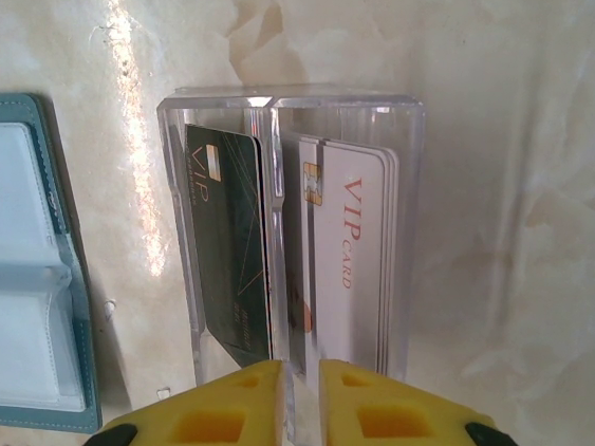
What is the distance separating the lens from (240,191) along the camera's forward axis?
0.396 ft

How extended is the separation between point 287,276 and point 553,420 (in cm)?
14.1

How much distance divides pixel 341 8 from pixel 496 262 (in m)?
0.11

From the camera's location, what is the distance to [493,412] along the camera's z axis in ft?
0.59

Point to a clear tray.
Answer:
[290, 96]

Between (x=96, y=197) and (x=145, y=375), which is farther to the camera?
(x=145, y=375)

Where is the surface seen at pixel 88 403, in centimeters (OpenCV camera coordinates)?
(-9.9, 8.5, 19.5)

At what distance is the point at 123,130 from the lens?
0.532 ft

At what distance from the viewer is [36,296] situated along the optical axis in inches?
6.93

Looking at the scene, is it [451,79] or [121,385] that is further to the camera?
[121,385]

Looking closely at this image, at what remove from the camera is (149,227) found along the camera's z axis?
0.574 feet

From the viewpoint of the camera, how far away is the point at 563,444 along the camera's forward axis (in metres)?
0.18

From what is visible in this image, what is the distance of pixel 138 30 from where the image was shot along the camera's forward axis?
149 mm

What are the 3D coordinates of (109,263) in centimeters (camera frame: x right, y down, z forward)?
(-8.3, 1.8, 18.4)

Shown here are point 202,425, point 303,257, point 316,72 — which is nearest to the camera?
point 202,425

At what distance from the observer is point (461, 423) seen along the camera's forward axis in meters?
0.06

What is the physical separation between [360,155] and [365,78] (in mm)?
58
